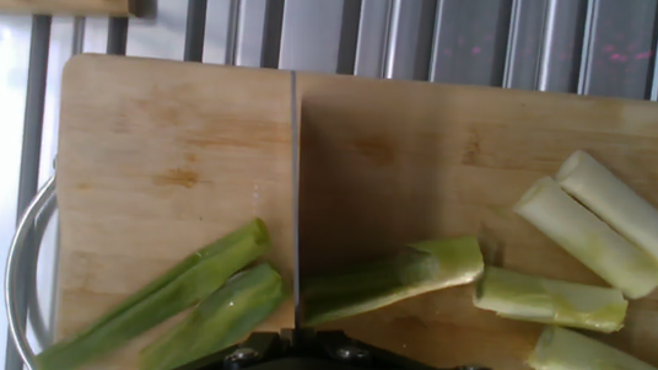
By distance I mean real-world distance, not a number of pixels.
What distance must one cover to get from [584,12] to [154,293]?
0.837ft

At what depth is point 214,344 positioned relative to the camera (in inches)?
10.35

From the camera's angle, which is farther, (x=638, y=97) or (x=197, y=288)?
(x=638, y=97)

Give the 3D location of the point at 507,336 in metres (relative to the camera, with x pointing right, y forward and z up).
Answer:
(0.087, 0.275, -0.074)

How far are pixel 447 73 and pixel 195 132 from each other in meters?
0.130

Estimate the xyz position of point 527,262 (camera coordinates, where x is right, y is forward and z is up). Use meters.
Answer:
(0.096, 0.273, -0.037)

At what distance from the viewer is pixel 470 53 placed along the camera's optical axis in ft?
0.932

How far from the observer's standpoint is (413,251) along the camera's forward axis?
265mm

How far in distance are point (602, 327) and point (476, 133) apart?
4.21 inches

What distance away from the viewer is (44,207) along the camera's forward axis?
28.0 centimetres

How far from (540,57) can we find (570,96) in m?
0.027

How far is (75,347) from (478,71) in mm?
241

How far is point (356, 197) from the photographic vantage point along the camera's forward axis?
270 mm

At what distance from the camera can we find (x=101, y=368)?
10.66 inches

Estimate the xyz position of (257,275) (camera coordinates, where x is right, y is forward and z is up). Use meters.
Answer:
(-0.034, 0.264, -0.043)

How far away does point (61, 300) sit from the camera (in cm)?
27.0

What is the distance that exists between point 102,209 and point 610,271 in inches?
9.53

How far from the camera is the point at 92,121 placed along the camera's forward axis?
0.266m

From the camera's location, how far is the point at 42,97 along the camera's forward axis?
0.917 ft
